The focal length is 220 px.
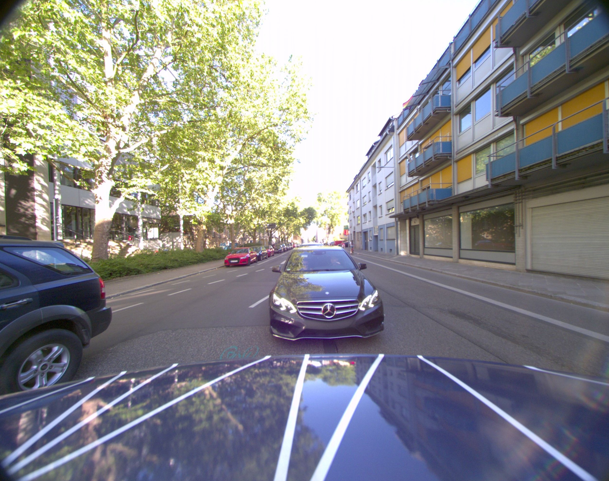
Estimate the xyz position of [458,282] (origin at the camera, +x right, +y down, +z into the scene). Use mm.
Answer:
(6160, 1698, 8673)

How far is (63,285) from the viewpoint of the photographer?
2.73 m

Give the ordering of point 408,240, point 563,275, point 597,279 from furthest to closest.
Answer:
1. point 408,240
2. point 563,275
3. point 597,279

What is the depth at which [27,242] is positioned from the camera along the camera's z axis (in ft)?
43.4

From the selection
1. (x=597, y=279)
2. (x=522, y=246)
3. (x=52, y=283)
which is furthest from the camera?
(x=522, y=246)

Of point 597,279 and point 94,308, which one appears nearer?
point 94,308

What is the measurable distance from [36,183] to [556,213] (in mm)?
26262

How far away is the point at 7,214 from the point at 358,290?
773 inches

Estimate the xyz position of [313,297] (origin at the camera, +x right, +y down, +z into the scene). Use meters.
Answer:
(0.14, 0.88, 3.34)

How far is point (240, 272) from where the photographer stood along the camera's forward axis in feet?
45.1

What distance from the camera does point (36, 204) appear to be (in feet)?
45.3

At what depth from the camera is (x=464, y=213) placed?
40.2 feet

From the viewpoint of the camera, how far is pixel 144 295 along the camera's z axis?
8.15 m

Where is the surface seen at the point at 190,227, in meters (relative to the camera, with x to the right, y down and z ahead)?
(-23.42, -2.55, 45.55)

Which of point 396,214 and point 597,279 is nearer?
point 597,279

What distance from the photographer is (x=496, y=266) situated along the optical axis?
10173mm

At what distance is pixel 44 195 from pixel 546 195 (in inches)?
1031

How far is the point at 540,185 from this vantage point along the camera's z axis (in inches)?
319

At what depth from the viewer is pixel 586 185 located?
22.0 feet

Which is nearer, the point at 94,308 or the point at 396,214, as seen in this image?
the point at 94,308

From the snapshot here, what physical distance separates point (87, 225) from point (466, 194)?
3280cm

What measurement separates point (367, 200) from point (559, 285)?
2679 centimetres

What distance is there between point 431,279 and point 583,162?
561 cm
